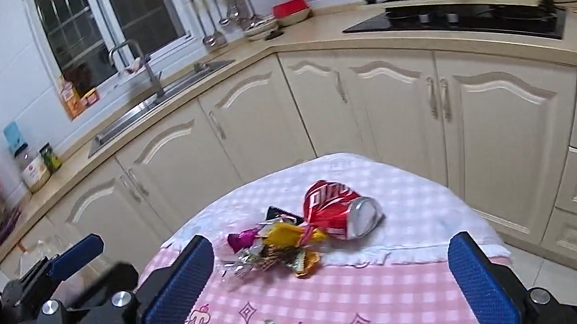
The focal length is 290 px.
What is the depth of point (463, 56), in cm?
68.2
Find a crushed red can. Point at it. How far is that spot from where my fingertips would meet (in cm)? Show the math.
Where the fingertips would meet: at (333, 235), depth ≈ 12.9 cm
Crushed red can: at (335, 209), depth ≈ 36.2 cm
Forward = object depth − fingertip depth = 36.2 − 12.9 = 23.3 cm
Right of the fingertips ≈ 0.4 cm
Down from the fingertips ≈ 3.2 cm
Total distance = √(forward² + right² + down²) = √(23.3² + 0.4² + 3.2²) = 23.5 cm
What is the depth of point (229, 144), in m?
1.27
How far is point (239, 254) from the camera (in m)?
0.35
